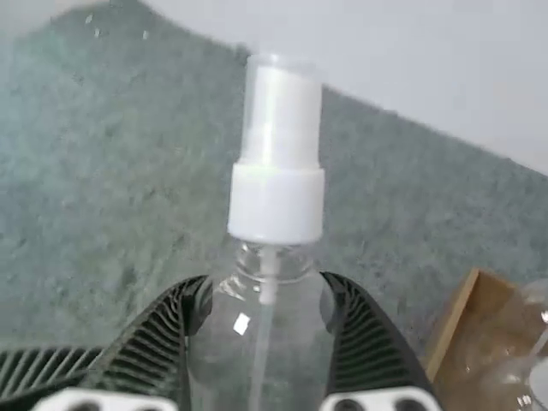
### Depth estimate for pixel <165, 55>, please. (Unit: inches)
Somewhere near 21.2 in.

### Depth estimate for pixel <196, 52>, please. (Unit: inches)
Somewhere near 21.1 in.

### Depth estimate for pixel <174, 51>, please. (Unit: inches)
Somewhere near 21.4 in.

